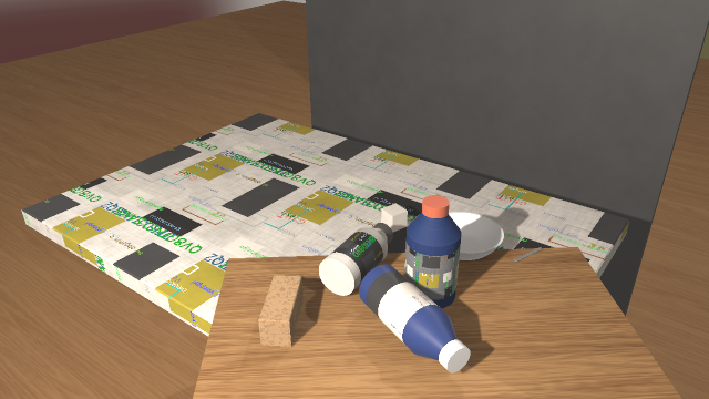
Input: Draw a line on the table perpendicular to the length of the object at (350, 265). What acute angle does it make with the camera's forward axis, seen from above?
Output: 59 deg
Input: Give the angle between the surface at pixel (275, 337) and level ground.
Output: 90 deg
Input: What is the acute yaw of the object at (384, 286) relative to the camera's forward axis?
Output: 31 deg
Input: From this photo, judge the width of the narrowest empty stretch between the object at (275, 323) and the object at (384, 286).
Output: 2.7 in
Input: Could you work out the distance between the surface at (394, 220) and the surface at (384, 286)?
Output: 7.8 in
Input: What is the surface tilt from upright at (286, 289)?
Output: 90 deg
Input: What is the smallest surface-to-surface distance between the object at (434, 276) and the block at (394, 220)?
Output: 4.5 in
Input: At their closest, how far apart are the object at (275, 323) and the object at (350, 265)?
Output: 1.2 in
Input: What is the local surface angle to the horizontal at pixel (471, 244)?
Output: 1 deg
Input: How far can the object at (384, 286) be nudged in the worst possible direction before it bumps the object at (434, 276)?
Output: 0.2 in
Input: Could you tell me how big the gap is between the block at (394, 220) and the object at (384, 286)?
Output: 5.6 in
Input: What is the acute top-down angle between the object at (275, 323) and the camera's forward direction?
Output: 5 deg
